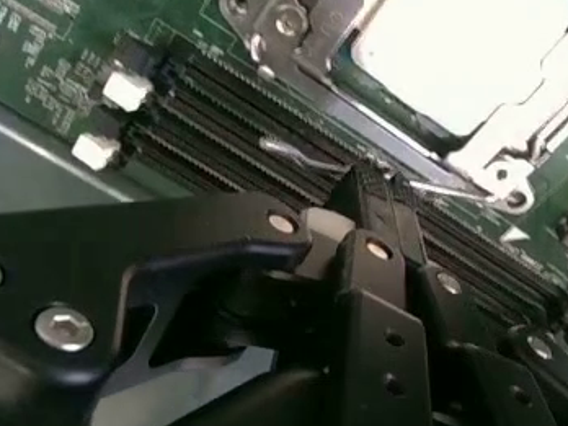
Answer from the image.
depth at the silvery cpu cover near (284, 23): 16 centimetres
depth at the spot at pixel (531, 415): 9 centimetres
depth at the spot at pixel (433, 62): 16 centimetres
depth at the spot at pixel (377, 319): 9 centimetres
